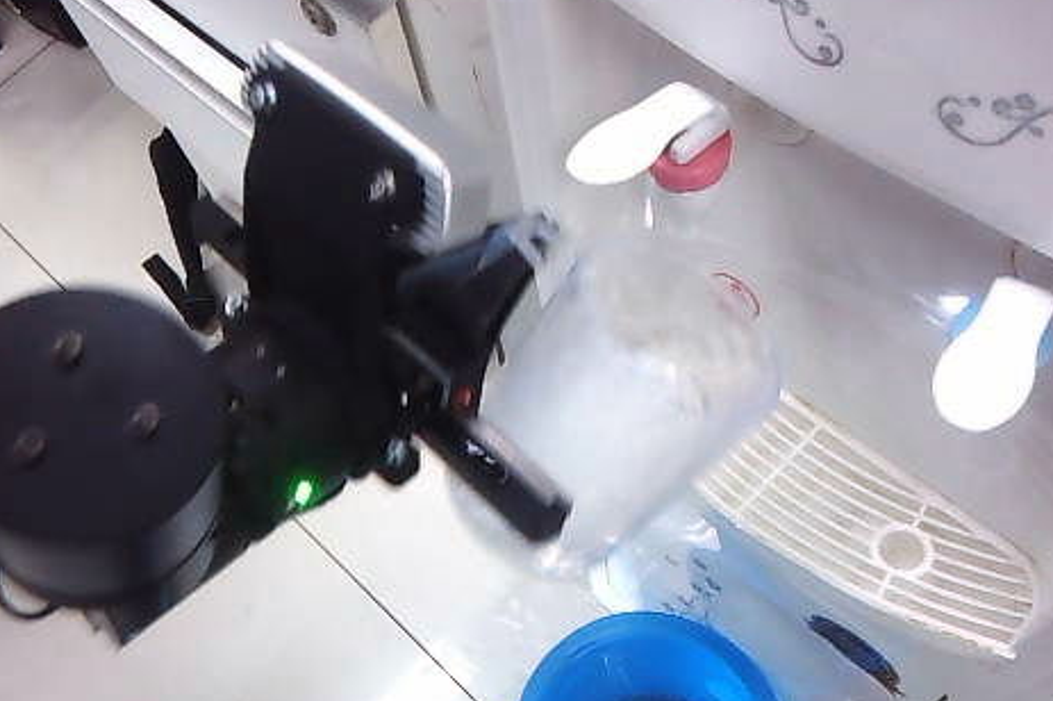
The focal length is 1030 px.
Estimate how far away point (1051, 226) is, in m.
0.23
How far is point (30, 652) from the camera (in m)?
1.19
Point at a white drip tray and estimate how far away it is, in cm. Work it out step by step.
Pixel: (801, 483)
Endpoints: (840, 591), (916, 480)
Apparent size = √((916 − 840)² + (591 − 480)²) = 135 px
Real size ≈ 5.9 cm
Distance from the camera = focal length × real size / apparent size = 1030 × 5.9 / 135 = 45.0 cm
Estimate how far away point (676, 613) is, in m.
0.82
